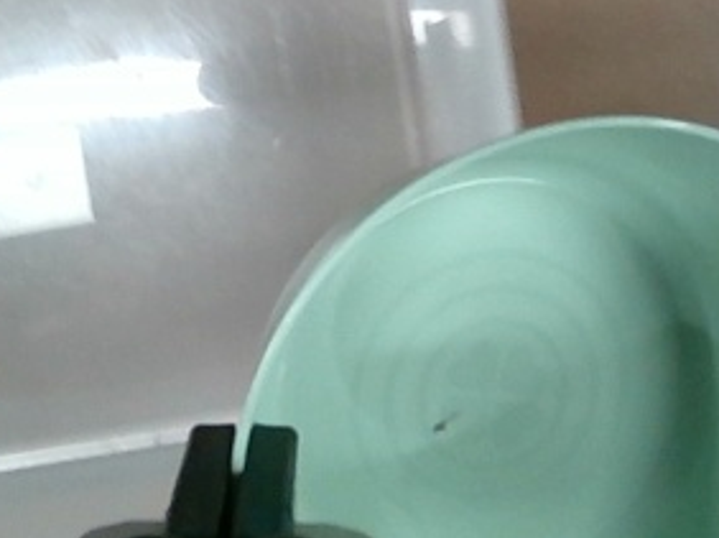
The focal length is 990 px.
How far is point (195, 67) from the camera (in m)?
0.370
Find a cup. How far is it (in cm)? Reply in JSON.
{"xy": [608, 365], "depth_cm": 21.2}
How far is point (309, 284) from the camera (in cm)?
16.1
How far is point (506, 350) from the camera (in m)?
0.211
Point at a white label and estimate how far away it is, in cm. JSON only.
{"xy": [24, 177], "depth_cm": 37.1}
